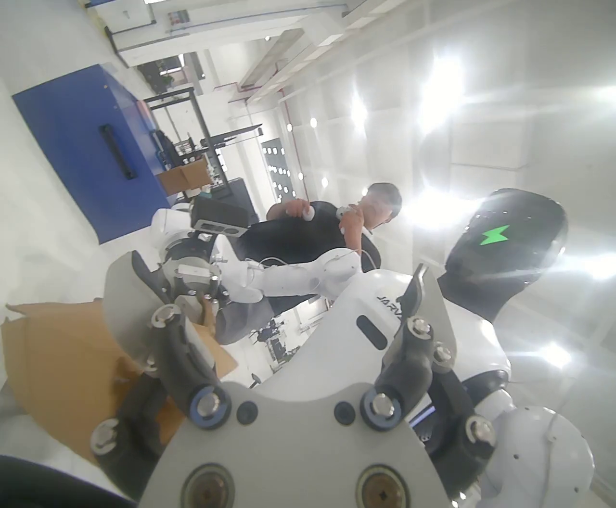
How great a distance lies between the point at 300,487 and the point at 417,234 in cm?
605.6

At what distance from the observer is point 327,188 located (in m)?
7.56

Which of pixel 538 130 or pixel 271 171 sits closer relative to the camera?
pixel 538 130

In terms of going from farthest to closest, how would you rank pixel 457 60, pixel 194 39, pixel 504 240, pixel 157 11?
pixel 194 39 → pixel 157 11 → pixel 457 60 → pixel 504 240

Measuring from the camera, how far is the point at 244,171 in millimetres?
6604

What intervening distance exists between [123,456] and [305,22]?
23.637ft

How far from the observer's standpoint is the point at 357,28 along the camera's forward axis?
4.62 metres

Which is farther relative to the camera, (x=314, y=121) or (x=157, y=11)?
(x=314, y=121)

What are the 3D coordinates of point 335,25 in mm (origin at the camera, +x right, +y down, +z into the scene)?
(779, -4959, 4708)

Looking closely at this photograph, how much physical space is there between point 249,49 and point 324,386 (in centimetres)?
848.3

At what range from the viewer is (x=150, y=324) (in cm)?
7.9

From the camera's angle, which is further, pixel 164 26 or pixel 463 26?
pixel 164 26

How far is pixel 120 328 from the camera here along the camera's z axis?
76 mm

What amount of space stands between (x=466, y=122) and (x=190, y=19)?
18.893 ft

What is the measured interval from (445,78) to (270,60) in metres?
4.93

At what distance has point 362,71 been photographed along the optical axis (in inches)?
198.89

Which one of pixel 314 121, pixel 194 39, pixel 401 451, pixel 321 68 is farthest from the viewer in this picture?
pixel 314 121

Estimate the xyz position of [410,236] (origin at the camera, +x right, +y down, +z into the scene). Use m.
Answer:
(2.704, -0.423, 5.573)

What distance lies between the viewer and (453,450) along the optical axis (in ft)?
0.20

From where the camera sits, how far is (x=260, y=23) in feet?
15.47

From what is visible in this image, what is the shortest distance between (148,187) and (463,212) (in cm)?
522.7

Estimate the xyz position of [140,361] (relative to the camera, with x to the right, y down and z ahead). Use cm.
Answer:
(-5.5, 3.7, 7.8)

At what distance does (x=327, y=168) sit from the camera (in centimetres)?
722.4
